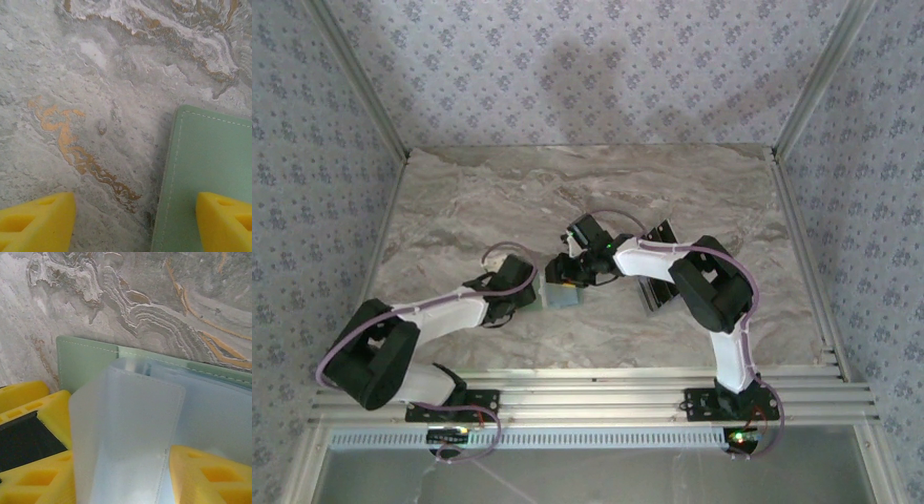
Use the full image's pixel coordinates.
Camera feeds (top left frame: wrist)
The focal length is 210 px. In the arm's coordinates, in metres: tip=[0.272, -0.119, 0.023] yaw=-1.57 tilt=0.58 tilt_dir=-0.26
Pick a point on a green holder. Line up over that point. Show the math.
Green holder: at (214, 168)
Where the gripper would land: (132, 199)
Offset right in the picture ≈ 0.038 m
Offset up in the picture ≈ 0.015 m
Picture right, in the arm's axes = (cos(yaw), sin(yaw)) = (cos(-1.57), sin(-1.57)) = (0.001, -1.000)
Picture up, in the arm's axes = (-sin(yaw), cos(yaw)) = (1.000, 0.001)
Move = offset right × picture right + offset up × picture up = 0.038 × (0.001, -1.000) + 0.015 × (1.000, 0.001) = (0.015, -0.038) m
Goal = tip + move = (0.272, -0.119) + (0.015, -0.038) = (0.287, -0.157) m
Distance to move = √(0.015² + (-0.038)²) = 0.041 m
Lined up already (within 0.02 m)? 0.041 ≥ 0.02, so no
